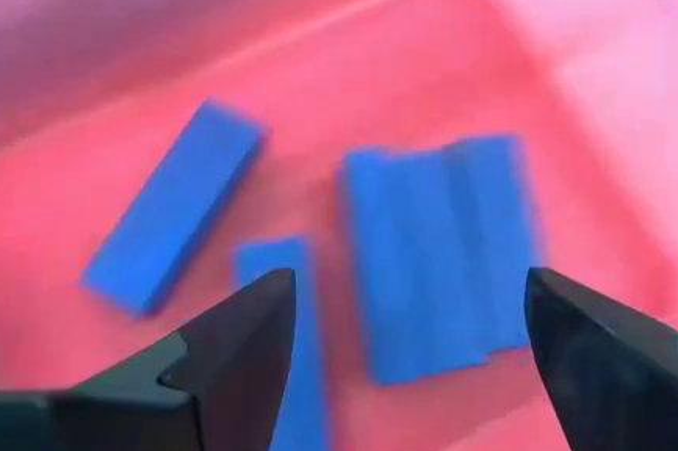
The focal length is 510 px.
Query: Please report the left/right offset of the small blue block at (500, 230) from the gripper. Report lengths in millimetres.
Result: 33 mm right
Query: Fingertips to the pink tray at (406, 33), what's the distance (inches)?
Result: about 5.3 in
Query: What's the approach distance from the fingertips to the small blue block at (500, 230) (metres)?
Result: about 0.059 m
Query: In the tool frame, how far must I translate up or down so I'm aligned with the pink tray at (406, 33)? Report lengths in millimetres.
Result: 50 mm up
